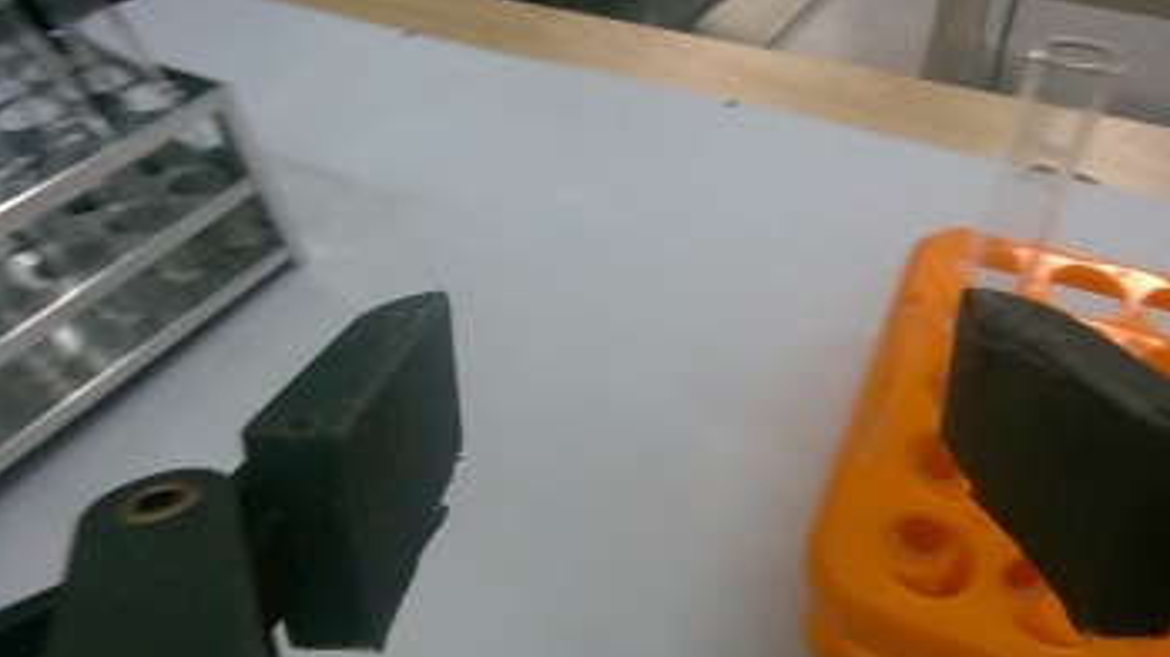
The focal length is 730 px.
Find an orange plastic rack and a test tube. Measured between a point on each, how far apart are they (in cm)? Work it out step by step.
Orange plastic rack: at (943, 638), depth ≈ 13.1 cm
Test tube: at (1071, 65), depth ≈ 13.4 cm
Offset in the image plane ≈ 10.8 cm
Depth offset = 13.4 - 13.1 = 0.3 cm
Distance = √(offset in the image plane² + depth offset²) = √(10.8² + 0.3²) = 10.8 cm
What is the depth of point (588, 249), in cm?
28.2
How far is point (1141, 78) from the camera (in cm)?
174.1
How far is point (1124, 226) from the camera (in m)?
0.28
